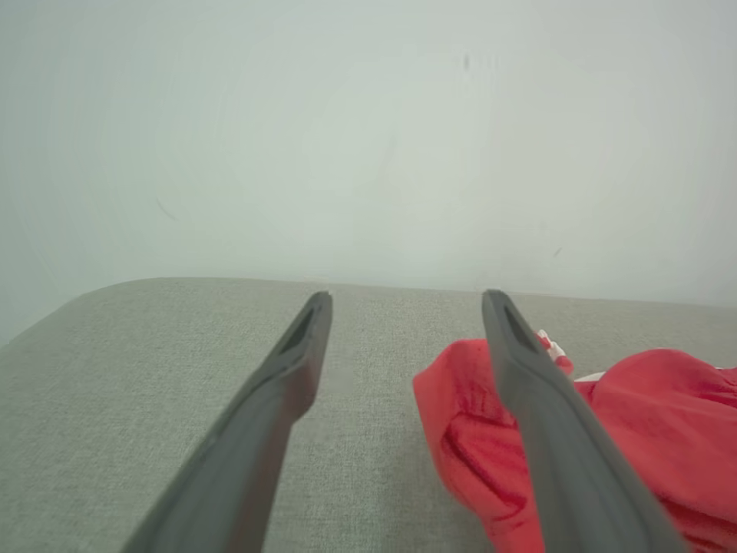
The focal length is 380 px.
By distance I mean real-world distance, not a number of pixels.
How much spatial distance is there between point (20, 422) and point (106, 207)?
404 mm

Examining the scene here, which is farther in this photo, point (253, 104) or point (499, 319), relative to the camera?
point (253, 104)

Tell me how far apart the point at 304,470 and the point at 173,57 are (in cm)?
51.4

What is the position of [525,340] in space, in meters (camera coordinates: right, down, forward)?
(0.038, 0.016, 0.087)

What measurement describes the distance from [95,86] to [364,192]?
370 mm

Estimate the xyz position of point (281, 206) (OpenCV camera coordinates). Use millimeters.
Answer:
(-125, -100, 552)

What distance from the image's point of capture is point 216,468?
0.061 metres

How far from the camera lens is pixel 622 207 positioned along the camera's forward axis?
0.522m

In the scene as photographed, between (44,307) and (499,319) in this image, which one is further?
(44,307)

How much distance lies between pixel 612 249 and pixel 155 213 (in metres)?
0.692

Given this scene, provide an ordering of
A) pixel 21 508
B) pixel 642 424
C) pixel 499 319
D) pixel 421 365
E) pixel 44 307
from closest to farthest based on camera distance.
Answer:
pixel 499 319 → pixel 642 424 → pixel 21 508 → pixel 421 365 → pixel 44 307

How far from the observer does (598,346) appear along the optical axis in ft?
1.047

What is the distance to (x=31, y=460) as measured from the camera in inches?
8.71

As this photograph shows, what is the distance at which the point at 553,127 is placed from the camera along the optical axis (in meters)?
0.485

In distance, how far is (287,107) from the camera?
49.9 cm

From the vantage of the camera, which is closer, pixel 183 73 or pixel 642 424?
pixel 642 424

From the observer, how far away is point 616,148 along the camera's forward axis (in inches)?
19.28

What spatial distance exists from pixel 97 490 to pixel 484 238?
508 millimetres

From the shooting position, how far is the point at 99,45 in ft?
1.587

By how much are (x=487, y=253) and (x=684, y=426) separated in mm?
415

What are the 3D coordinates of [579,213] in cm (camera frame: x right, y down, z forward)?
(31.3, -9.5, 53.0)

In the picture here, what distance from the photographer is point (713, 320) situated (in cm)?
38.1

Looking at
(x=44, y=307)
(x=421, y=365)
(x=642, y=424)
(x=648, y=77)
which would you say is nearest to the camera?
(x=642, y=424)
